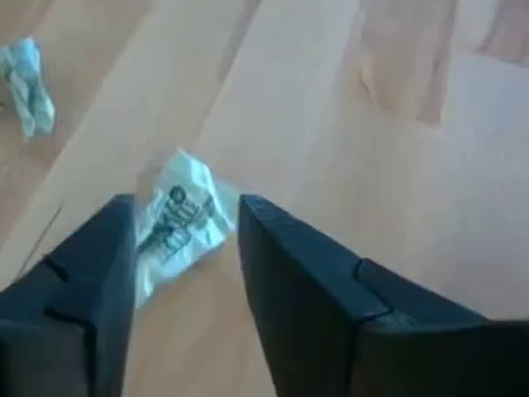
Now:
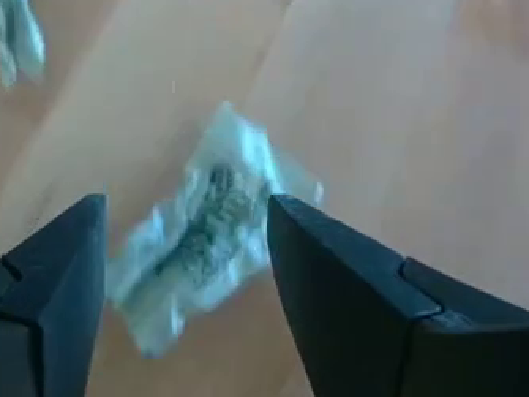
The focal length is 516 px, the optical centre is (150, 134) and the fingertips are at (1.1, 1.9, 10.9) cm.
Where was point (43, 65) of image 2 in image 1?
[53, 124]
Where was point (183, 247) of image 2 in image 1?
[153, 238]
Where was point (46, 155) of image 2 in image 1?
[56, 185]
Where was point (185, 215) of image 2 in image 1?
[153, 219]
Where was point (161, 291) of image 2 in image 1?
[139, 266]
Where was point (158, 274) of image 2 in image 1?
[138, 256]
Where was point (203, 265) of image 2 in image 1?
[166, 250]
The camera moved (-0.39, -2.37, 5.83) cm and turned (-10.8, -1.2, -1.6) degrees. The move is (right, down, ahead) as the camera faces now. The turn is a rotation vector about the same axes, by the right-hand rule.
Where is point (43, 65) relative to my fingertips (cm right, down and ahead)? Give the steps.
Match in image 1: (53, 124)
Lens distortion: small
Without the rotation = (53, 124) rotated by (10.8, 1.2, 1.6) degrees = (64, 23)
Parallax in y = 23 - 65 = -42 px
Pixels from centre = 23 - 134 = -111 px
Depth = (focal length * move down - pixels from centre * move ahead) / parallax = (516 * (-2.37) - (-111) * 5.83) / (-42) = (-1222.92 - (-647.13)) / (-42) = -575.79 / (-42) = 13.7 cm
Right of the camera = (x - centre x) * depth / focal length = (43 - 150) * 13.7 / 516 = -2.8 cm
Down from the camera = (y - centre y) * depth / focal length = (65 - 134) * 13.7 / 516 = -1.8 cm
From the fingertips = (right, down, depth) - fingertips = (-2.8, -1.8, 13.7) - (1.1, 1.9, 10.9) = (-3.9, -3.7, 2.8) cm
If I closed now, would that point be between the fingertips? no
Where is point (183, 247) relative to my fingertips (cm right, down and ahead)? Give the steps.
Match in image 1: (153, 238)
Lens distortion: small
Without the rotation = (153, 238) rotated by (10.8, 1.2, 1.6) degrees = (162, 140)
Parallax in y = 140 - 247 = -107 px
Pixels from centre = 140 - 134 = 6 px
Depth = (focal length * move down - pixels from centre * move ahead) / parallax = (516 * (-2.37) - 6 * 5.83) / (-107) = (-1222.92 - 34.98) / (-107) = -1257.9 / (-107) = 11.8 cm
Right of the camera = (x - centre x) * depth / focal length = (183 - 150) * 11.8 / 516 = 0.8 cm
Down from the camera = (y - centre y) * depth / focal length = (247 - 134) * 11.8 / 516 = 2.6 cm
From the fingertips = (right, down, depth) - fingertips = (0.8, 2.6, 11.8) - (1.1, 1.9, 10.9) = (-0.3, 0.7, 0.9) cm
If I closed now, would that point be between the fingertips? maybe
